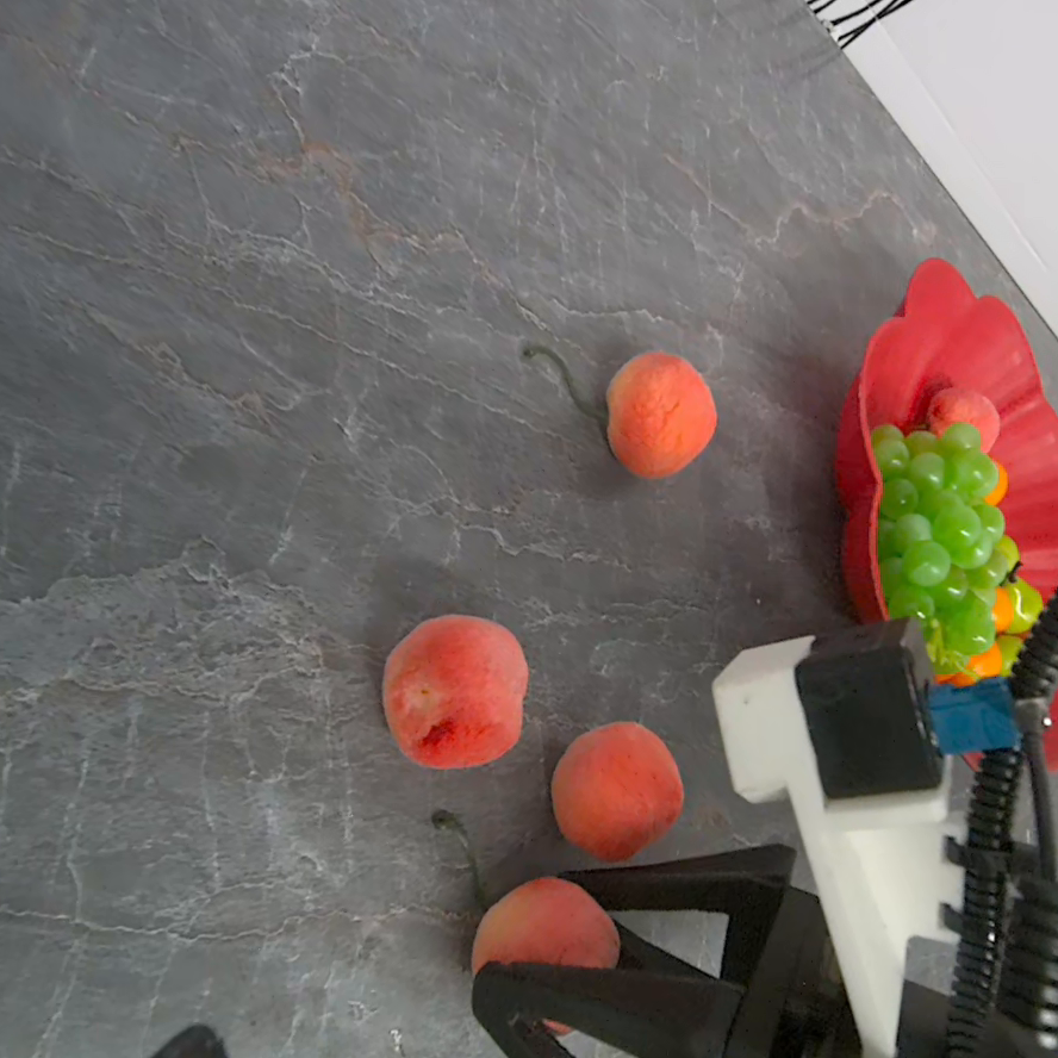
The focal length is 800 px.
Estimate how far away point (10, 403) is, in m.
0.190
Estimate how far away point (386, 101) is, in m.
0.269
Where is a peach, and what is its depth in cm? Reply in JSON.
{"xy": [459, 665], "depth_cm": 21.9}
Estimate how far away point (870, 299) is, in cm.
46.4
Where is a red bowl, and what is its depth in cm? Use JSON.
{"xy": [951, 342], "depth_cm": 45.2}
